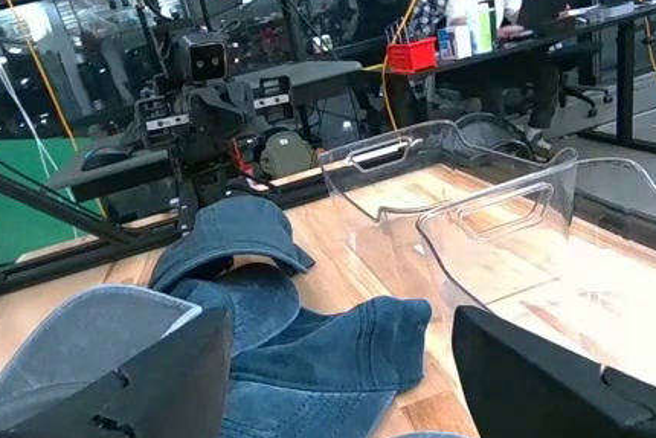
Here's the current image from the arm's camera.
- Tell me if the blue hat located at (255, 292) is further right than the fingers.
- no
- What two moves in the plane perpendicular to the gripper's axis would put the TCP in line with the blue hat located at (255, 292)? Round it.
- Left 5cm, down 14cm.
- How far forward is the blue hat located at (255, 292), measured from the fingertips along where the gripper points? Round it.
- Approximately 29cm.
